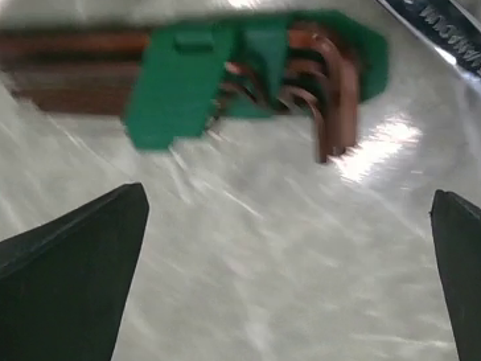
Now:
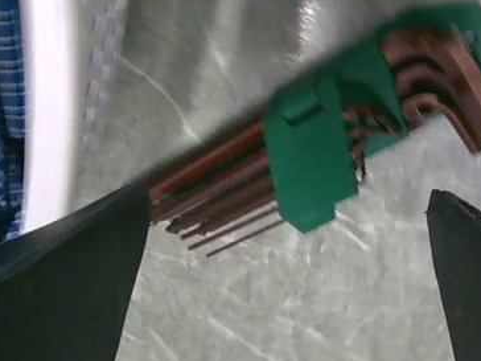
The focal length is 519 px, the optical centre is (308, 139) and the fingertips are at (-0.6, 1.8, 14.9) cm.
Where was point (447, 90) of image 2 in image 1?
[324, 98]
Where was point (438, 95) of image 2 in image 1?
[314, 98]
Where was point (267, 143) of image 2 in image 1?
[145, 56]
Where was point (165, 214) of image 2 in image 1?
[14, 74]
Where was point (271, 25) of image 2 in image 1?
out of view
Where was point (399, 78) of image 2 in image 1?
[291, 64]
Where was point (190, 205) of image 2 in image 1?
[43, 78]
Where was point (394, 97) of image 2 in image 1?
[278, 76]
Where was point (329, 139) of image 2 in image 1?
[203, 79]
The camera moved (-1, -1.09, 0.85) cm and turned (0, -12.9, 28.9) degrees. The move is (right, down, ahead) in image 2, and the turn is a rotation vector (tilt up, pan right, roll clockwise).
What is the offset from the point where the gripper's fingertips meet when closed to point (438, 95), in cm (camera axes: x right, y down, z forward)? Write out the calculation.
Match in image 1: (314, 98)
Lens distortion: small
With the camera's turn undone = (314, 98) rotated by (0, 12.9, -28.9) degrees = (407, 70)
Parallax in x = 407 - 438 = -31 px
Pixels from centre = 407 - 308 = 99 px
Depth = (focal length * move right - pixels from centre * move ahead) / parallax = (519 * (-1) - 99 * 0.85) / (-31) = (-519 - 84.15) / (-31) = -603.15 / (-31) = 19.5 cm
Right of the camera = (x - centre x) * depth / focal length = (438 - 308) * 19.5 / 519 = 4.9 cm
Down from the camera = (y - centre y) * depth / focal length = (95 - 139) * 19.5 / 519 = -1.7 cm
Offset = (right, down, depth) - fingertips = (4.9, -1.7, 19.5) - (-0.6, 1.8, 14.9) = (5.5, -3.5, 4.6) cm
If I closed now, would that point be between the fingertips? no
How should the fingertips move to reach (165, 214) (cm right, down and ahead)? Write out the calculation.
Match in image 1: (14, 74)
Lens distortion: small
With the camera's turn undone = (14, 74) rotated by (0, 12.9, -28.9) degrees = (154, 189)
Parallax in y = 189 - 214 = -25 px
Pixels from centre = 189 - 139 = 50 px
Depth = (focal length * move down - pixels from centre * move ahead) / parallax = (519 * (-1.09) - 50 * 0.85) / (-25) = (-565.71 - 42.5) / (-25) = -608.21 / (-25) = 24.3 cm
Right of the camera = (x - centre x) * depth / focal length = (165 - 308) * 24.3 / 519 = -6.7 cm
Down from the camera = (y - centre y) * depth / focal length = (214 - 139) * 24.3 / 519 = 3.5 cm
Offset = (right, down, depth) - fingertips = (-6.7, 3.5, 24.3) - (-0.6, 1.8, 14.9) = (-6.1, 1.7, 9.4) cm
If I closed now, would that point be between the fingertips? no
